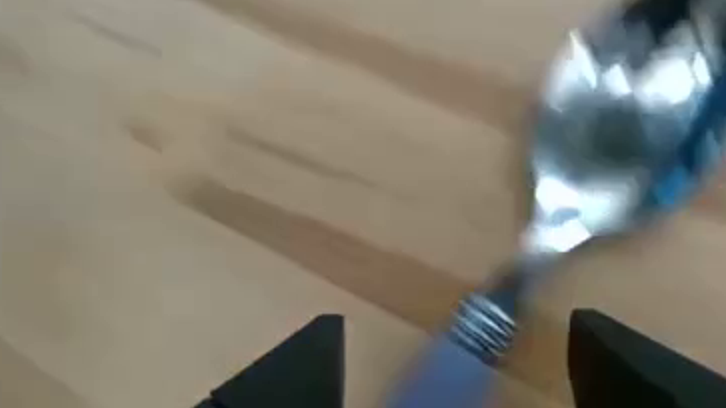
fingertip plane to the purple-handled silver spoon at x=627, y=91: 2.8 cm
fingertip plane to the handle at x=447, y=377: 0.7 cm
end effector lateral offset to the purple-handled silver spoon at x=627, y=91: right by 3.3 cm
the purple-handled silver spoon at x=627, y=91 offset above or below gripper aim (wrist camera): up by 3.7 cm
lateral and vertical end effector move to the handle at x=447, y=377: left by 0.1 cm, down by 1.2 cm
